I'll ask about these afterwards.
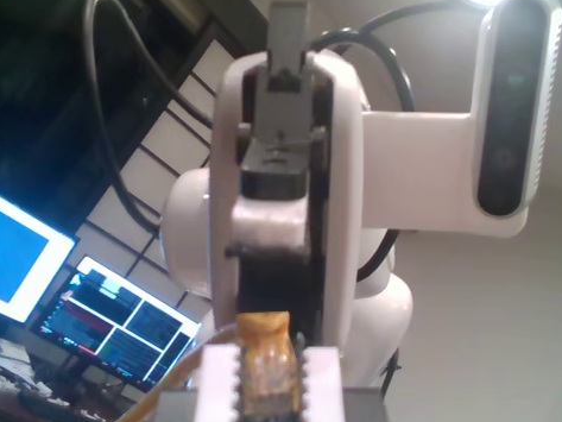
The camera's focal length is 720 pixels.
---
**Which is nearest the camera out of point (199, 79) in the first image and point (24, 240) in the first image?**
Point (24, 240) in the first image, by the look of it.

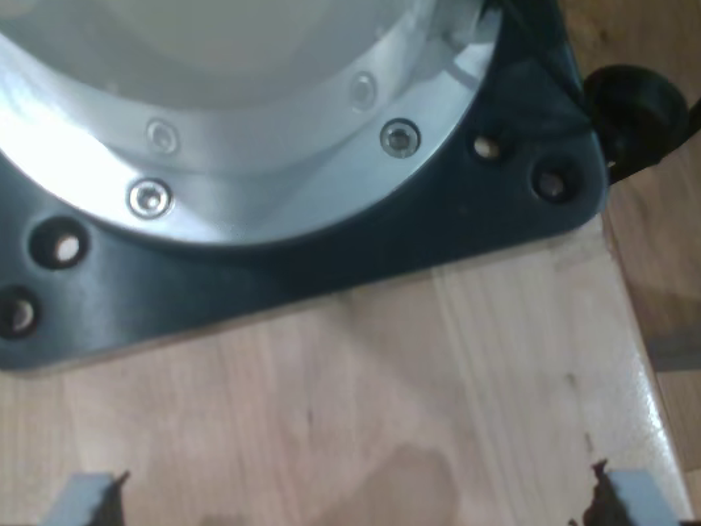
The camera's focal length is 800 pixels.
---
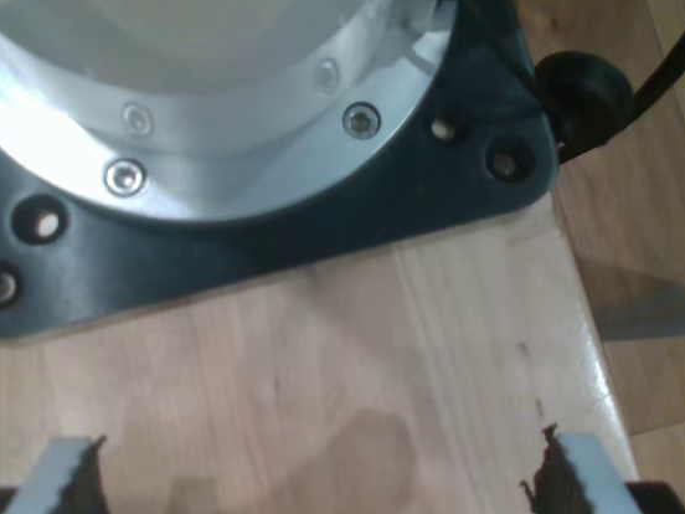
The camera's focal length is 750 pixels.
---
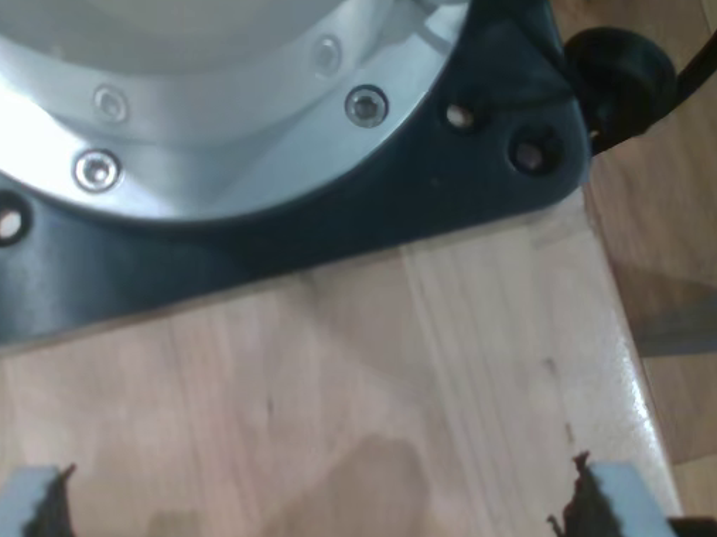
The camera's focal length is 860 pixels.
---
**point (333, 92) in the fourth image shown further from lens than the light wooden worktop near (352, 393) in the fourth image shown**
no

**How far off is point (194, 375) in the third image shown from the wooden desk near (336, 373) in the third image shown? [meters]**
Around 0.03m.

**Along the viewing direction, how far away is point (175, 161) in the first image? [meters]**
Estimated at 2.76m.

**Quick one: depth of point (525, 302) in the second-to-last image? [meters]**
Estimated at 0.19m.

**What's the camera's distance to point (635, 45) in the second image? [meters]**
It's 1.01m away.

